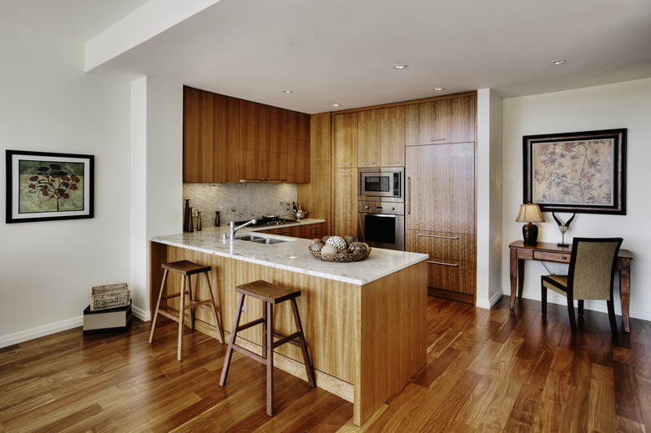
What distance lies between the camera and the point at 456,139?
4402 mm

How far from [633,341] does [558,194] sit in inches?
67.8

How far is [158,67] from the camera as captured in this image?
3.43 m

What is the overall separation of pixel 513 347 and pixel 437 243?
164 centimetres

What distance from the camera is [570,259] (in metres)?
3.64

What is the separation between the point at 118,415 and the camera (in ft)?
7.25

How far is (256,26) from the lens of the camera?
2.55 metres

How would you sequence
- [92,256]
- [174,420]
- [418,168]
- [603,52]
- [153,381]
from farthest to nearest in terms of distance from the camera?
[418,168], [92,256], [603,52], [153,381], [174,420]

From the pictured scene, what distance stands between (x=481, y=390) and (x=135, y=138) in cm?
386

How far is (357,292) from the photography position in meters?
2.18

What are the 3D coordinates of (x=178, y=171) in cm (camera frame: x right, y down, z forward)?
(-158, -48, 398)

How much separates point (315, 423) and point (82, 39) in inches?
152

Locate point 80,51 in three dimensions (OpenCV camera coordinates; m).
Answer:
(-2.33, -1.57, 3.53)

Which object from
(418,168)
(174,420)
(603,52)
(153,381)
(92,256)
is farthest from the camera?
(418,168)

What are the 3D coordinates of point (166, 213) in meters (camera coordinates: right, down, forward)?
(-1.68, -0.03, 3.91)

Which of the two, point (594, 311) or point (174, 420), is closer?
point (174, 420)

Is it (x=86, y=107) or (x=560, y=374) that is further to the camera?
(x=86, y=107)

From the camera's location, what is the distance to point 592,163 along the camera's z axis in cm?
415

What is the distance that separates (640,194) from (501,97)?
181 centimetres

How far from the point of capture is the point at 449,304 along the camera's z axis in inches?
174

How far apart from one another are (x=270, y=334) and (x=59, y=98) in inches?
118

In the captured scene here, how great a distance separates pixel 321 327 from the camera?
2514 millimetres

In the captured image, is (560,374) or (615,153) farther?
(615,153)
